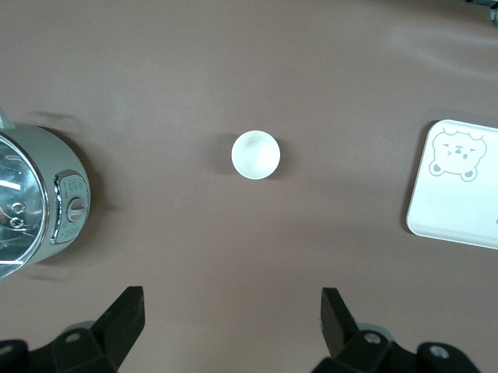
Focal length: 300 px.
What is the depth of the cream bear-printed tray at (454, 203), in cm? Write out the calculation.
True size ≈ 22.2 cm
Edges: (451, 240), (471, 124)
Size in the image = sqrt((471 - 451)^2 + (240 - 124)^2) = 118 px
Depth = focal length * true size / size in the image = 300 * 22.2 / 118 = 56.4 cm
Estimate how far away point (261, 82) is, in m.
0.547
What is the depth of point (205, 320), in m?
0.604
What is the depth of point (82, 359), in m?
0.091
